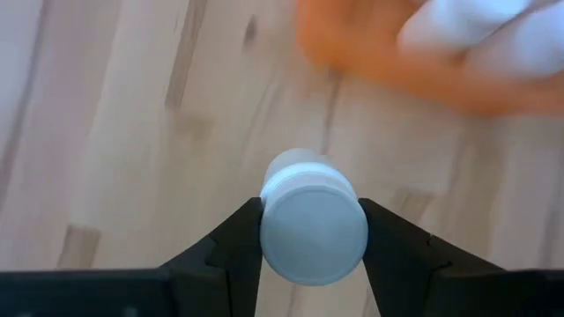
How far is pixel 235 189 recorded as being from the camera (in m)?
0.205

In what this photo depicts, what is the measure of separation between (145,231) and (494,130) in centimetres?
27.3

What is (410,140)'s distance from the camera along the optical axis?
21.5 cm

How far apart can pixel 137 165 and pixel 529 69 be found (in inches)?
10.36

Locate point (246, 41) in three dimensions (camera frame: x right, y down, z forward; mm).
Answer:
(-28, -87, 206)

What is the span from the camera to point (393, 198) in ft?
0.703

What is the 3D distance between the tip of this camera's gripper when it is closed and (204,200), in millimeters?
116

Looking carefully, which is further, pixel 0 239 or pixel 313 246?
pixel 0 239

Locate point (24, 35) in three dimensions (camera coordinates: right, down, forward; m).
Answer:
(-0.179, -0.087, 0.194)

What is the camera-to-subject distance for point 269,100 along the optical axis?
0.679ft

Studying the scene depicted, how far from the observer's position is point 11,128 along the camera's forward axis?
19.4 cm

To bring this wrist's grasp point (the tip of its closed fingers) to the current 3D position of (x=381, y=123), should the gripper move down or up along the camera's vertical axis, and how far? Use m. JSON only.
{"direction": "up", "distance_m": 0.047}

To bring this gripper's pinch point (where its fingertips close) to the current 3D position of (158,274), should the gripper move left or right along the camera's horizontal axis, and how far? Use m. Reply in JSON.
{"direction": "left", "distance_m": 0.026}

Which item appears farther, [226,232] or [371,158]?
[371,158]

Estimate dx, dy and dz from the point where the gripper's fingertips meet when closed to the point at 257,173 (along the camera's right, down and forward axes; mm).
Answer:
(-29, -11, 97)

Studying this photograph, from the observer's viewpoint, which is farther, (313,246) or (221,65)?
(221,65)

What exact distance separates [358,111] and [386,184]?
59 millimetres

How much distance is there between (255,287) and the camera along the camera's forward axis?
8.8 centimetres

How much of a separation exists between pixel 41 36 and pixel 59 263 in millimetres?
158

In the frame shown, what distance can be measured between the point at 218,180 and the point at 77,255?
0.363 ft

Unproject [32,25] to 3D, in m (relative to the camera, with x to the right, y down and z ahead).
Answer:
(-0.174, -0.094, 0.195)

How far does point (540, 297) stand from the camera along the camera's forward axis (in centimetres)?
3.7

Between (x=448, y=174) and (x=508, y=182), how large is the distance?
0.051 m

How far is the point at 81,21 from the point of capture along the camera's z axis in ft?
0.646

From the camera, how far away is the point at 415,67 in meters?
0.214
